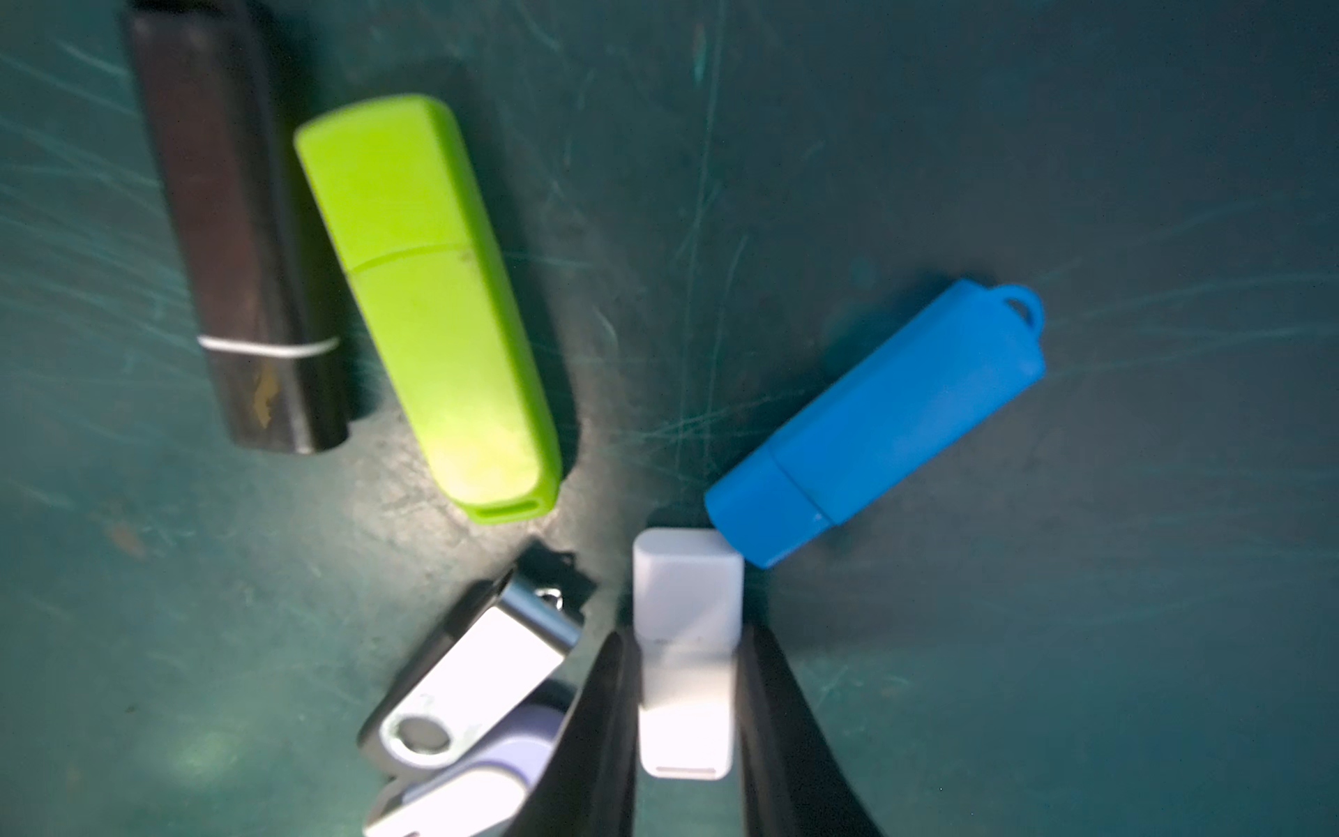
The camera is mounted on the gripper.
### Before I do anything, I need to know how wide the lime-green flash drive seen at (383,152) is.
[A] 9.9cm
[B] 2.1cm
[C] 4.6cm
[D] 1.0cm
[B]

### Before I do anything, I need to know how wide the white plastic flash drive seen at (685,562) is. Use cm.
1.7cm

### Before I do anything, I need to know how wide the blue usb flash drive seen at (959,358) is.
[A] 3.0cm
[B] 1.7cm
[B]

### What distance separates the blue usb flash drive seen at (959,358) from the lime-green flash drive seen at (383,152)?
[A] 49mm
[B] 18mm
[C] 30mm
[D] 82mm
[D]

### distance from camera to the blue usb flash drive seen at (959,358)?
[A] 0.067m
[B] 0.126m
[A]

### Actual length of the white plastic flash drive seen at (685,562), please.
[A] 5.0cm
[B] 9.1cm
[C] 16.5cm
[A]

